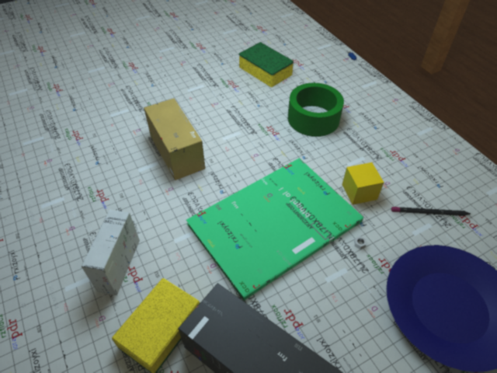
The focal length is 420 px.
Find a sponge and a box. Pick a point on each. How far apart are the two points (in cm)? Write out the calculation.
Sponge: at (265, 64), depth ≈ 86.7 cm
Box: at (111, 252), depth ≈ 53.8 cm
Difference in the image plane ≈ 40.1 cm
Depth difference = 86.7 - 53.8 = 32.9 cm
Distance = √(difference in the image plane² + depth difference²) = √(40.1² + 32.9²) = 51.9 cm
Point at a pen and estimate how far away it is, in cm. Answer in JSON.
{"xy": [429, 211], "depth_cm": 66.1}
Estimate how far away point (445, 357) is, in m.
0.511
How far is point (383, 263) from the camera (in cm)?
61.0
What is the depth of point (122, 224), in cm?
56.5
